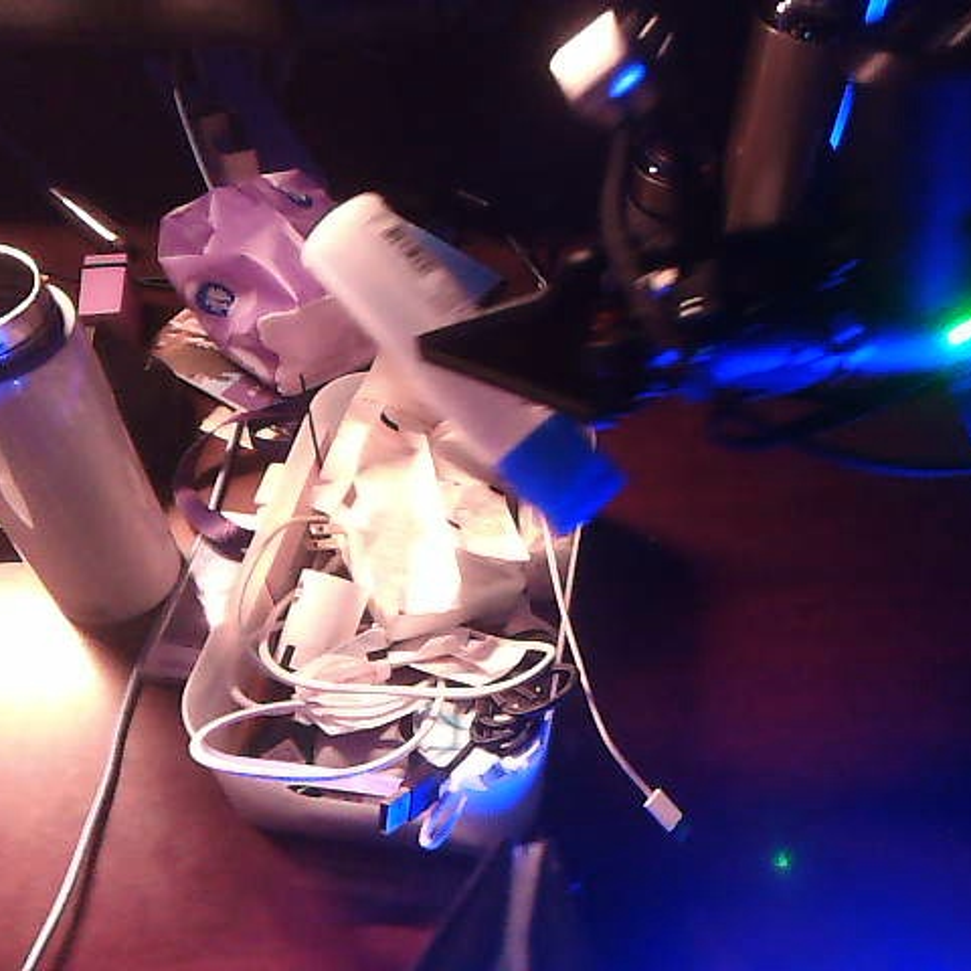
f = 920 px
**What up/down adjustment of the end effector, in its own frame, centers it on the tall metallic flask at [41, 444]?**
8.9 centimeters down

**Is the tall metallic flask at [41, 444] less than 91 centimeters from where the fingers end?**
yep

